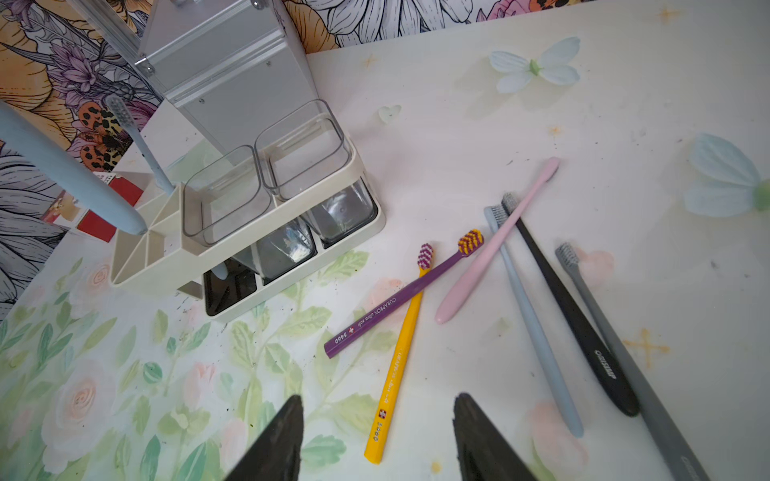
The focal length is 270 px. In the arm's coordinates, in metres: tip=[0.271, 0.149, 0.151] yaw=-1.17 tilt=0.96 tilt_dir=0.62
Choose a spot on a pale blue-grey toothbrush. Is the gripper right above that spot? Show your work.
Pale blue-grey toothbrush: at (495, 214)
Going straight down, the gripper lands at: (432, 400)
Offset right in the image: about 0.075 m
Offset up in the image: about 0.154 m
Image right, in the arm's axes = (cos(yaw), sin(yaw)) = (cos(-1.17), sin(-1.17)) = (0.390, -0.921)
Image up, in the arm's axes = (-sin(yaw), cos(yaw)) = (0.921, 0.390)
Move = offset right * image right + offset up * image up = 0.075 * (0.390, -0.921) + 0.154 * (0.921, 0.390) = (0.171, -0.009) m
Goal = tip + move = (0.271, 0.149) + (0.171, -0.009) = (0.442, 0.140) m
Distance to move = sqrt(0.171^2 + (-0.009)^2) = 0.171 m
Lined up (within 0.02 m)? 0.171 >= 0.02, so no
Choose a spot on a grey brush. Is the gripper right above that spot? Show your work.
Grey brush: at (680, 458)
Going straight down, the gripper lands at: (432, 400)
Offset right in the image: about 0.151 m
Offset up in the image: about -0.028 m
Image right, in the arm's axes = (cos(yaw), sin(yaw)) = (cos(-1.17), sin(-1.17)) = (0.390, -0.921)
Image up, in the arm's axes = (-sin(yaw), cos(yaw)) = (0.921, 0.390)
Move = offset right * image right + offset up * image up = 0.151 * (0.390, -0.921) + (-0.028) * (0.921, 0.390) = (0.033, -0.150) m
Goal = tip + move = (0.271, 0.149) + (0.033, -0.150) = (0.304, -0.001) m
Distance to move = sqrt(0.033^2 + (-0.150)^2) = 0.154 m
Lined up (within 0.02 m)? 0.154 >= 0.02, so no
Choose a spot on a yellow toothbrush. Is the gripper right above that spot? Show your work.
Yellow toothbrush: at (378, 435)
Going straight down, the gripper lands at: (432, 400)
Offset right in the image: about -0.044 m
Offset up in the image: about -0.024 m
Image right, in the arm's axes = (cos(yaw), sin(yaw)) = (cos(-1.17), sin(-1.17)) = (0.390, -0.921)
Image up, in the arm's axes = (-sin(yaw), cos(yaw)) = (0.921, 0.390)
Move = offset right * image right + offset up * image up = -0.044 * (0.390, -0.921) + (-0.024) * (0.921, 0.390) = (-0.039, 0.031) m
Goal = tip + move = (0.271, 0.149) + (-0.039, 0.031) = (0.232, 0.180) m
Distance to move = sqrt((-0.039)^2 + 0.031^2) = 0.050 m
Lined up (within 0.02 m)? 0.050 >= 0.02, so no
